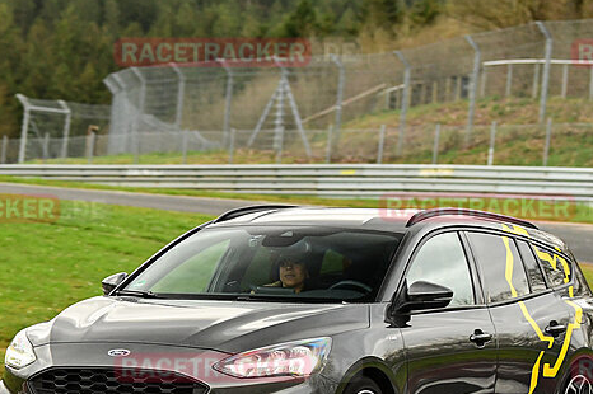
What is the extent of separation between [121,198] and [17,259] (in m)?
29.2

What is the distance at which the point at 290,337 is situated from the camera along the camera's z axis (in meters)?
15.3

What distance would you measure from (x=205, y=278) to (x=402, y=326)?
1.62 metres

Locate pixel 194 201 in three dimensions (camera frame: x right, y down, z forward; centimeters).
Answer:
(-240, 10, 7310)

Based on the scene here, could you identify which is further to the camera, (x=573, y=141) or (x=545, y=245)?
(x=573, y=141)

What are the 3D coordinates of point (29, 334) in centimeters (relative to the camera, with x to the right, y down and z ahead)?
(-138, 72, 1617)

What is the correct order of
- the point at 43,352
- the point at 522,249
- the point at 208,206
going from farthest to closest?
1. the point at 208,206
2. the point at 522,249
3. the point at 43,352

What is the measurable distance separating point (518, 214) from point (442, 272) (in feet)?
163

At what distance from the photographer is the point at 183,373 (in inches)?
587

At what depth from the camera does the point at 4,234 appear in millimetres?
47986

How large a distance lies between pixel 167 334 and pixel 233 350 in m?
0.45

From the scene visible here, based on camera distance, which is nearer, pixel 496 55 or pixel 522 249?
pixel 522 249

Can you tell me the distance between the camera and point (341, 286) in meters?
17.0

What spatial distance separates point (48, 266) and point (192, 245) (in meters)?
25.3

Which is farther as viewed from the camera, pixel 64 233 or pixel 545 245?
pixel 64 233

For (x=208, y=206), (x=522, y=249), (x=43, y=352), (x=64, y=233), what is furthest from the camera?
(x=208, y=206)

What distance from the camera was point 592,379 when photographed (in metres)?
20.1

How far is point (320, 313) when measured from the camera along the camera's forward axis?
52.5ft

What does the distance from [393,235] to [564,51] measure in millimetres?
62639

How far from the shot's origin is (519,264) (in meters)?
19.6

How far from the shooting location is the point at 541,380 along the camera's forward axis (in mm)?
18876

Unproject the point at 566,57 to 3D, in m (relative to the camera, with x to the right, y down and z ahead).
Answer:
(6.90, -3.55, 79.76)

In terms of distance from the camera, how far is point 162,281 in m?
17.8
